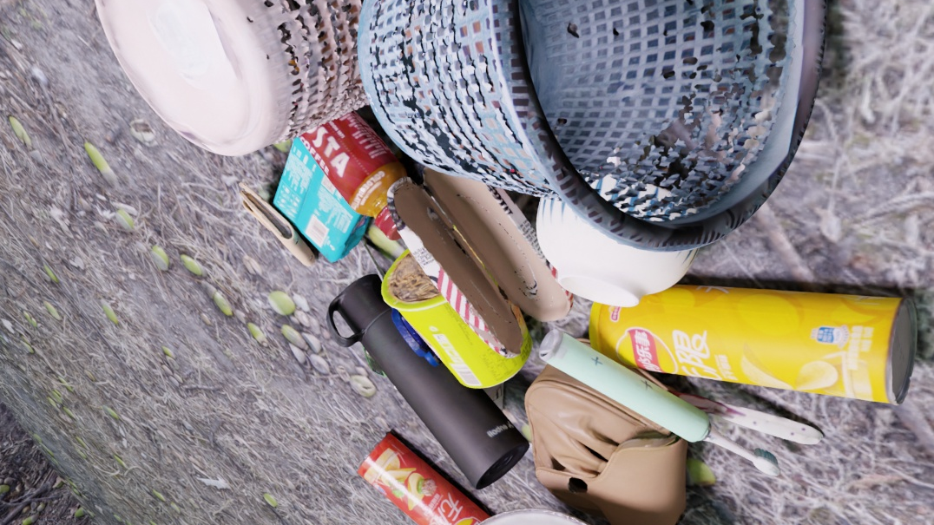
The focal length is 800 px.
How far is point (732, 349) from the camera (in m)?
0.532
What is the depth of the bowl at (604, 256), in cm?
55.7
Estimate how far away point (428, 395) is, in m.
0.760
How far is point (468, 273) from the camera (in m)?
0.564
